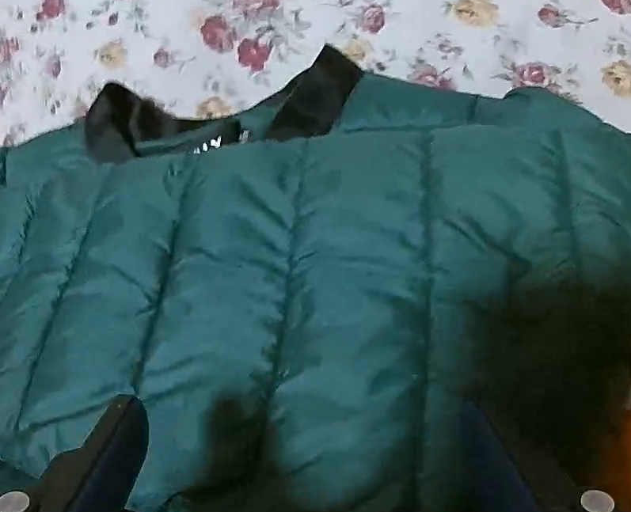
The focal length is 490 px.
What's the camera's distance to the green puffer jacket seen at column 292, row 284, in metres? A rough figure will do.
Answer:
About 0.17 metres.
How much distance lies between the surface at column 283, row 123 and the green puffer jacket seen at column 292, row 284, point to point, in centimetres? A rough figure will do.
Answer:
About 11 centimetres.
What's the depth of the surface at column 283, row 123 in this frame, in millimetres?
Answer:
About 253 millimetres.
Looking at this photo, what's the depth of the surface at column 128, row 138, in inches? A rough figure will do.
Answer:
About 11 inches.
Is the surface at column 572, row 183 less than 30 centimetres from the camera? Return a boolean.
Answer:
True
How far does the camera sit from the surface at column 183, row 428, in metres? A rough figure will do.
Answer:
About 0.15 metres.
